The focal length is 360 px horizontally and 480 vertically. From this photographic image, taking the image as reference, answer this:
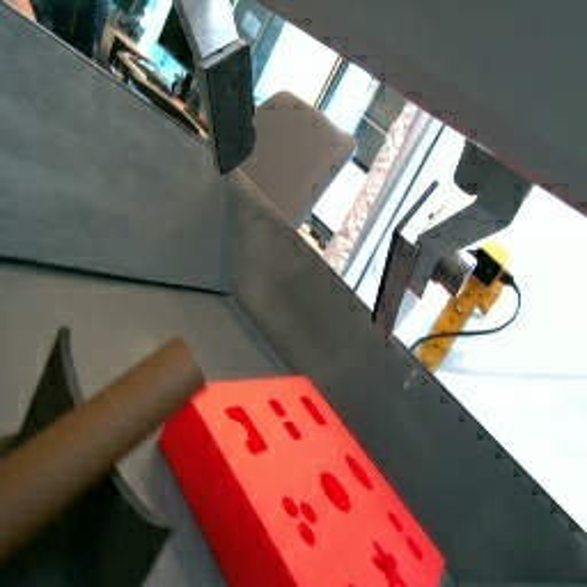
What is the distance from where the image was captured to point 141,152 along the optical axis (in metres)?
0.513

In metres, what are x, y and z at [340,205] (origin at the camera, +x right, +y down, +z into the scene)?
(0.346, -0.427, 2.310)

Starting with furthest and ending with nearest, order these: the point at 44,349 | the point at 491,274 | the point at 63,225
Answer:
the point at 491,274 → the point at 63,225 → the point at 44,349

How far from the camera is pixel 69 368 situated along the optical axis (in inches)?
8.71

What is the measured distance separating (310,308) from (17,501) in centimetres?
48.6

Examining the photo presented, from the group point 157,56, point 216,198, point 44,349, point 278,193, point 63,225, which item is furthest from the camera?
point 157,56

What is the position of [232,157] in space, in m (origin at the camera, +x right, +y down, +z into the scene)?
(-0.025, -0.047, 0.165)

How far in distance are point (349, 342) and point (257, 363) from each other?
15.2 centimetres

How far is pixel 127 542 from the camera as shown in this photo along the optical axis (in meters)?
0.188

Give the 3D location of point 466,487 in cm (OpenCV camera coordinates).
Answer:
(25.4, 20.6, 50.0)

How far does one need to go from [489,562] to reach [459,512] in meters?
0.055

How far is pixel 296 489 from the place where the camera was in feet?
1.020

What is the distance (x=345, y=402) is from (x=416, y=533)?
0.196 m

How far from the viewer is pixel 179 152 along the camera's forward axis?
0.590m

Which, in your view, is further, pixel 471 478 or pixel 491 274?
pixel 491 274

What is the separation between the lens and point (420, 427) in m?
0.534

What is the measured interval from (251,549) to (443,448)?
36.4 centimetres

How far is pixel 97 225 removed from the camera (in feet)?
1.436

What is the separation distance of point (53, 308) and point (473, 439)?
542 millimetres

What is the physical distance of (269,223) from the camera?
0.673 metres

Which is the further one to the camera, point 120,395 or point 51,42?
point 51,42

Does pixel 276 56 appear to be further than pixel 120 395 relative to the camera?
Yes

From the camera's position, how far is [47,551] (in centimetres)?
20.2
